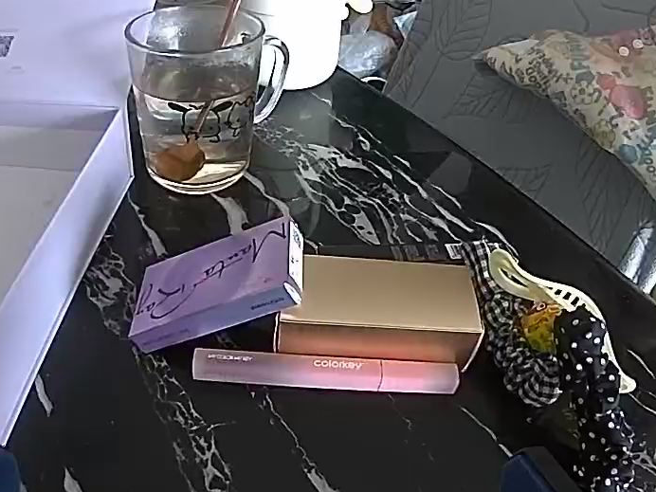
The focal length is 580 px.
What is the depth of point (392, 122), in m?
0.473
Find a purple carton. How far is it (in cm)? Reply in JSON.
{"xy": [247, 275], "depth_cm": 27.2}
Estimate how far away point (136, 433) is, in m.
0.264
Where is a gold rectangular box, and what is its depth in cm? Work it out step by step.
Location: (363, 309)
Edges: (376, 357), (385, 260)
Size in the image = sqrt((385 - 376)^2 + (357 - 260)^2) = 97 px
Real size: about 5.0 cm
Distance from the camera = focal length * real size / size in the image = 580 * 5.0 / 97 = 29.9 cm
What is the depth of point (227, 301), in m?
0.268
